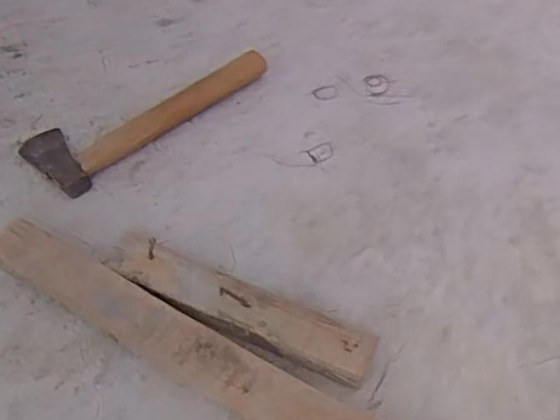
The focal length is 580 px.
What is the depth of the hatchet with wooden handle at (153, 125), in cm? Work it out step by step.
Edge pixels: (24, 160), (266, 65)
Real span ≈ 35.1 cm
Span in pixels = √((266 − 24)² + (160 − 65)²) = 260 px
Distance from the camera = focal length × real span / span in pixels = 580 × 35.1 / 260 = 78.3 cm
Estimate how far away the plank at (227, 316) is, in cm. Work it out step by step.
Edge pixels: (107, 254), (368, 367)
Real span ≈ 30.2 cm
Span in pixels = √((368 − 107)² + (367 − 254)²) = 284 px
Distance from the camera = focal length × real span / span in pixels = 580 × 30.2 / 284 = 61.7 cm
